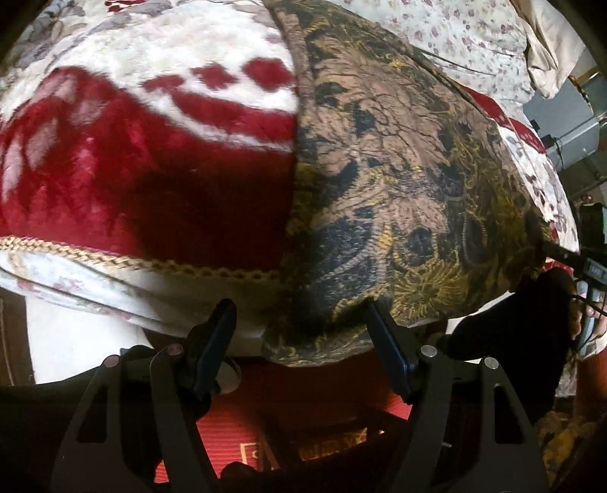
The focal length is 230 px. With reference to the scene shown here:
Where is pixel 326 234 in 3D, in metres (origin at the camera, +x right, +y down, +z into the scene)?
(0.012, -0.007, 0.115)

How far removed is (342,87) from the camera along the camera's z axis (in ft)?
0.424

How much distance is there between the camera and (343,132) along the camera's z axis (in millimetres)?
121

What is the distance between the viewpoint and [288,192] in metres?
0.119

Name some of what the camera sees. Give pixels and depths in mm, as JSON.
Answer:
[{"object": "red-and-white blanket", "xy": [125, 159], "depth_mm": 85}]

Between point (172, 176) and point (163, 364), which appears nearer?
point (163, 364)

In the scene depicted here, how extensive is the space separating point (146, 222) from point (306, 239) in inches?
3.16

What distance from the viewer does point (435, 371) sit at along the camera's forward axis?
0.198 feet

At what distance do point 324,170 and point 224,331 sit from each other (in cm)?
9.0

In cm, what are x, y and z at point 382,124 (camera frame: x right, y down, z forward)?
(5.4, -8.2, 13.2)

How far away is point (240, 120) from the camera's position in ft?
0.350

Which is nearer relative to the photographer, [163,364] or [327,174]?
[163,364]

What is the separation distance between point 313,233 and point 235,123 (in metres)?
0.071

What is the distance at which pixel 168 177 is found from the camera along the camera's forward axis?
0.097 metres

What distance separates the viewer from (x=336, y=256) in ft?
0.380

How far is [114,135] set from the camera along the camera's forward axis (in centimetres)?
7.9

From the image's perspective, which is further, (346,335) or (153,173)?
(346,335)
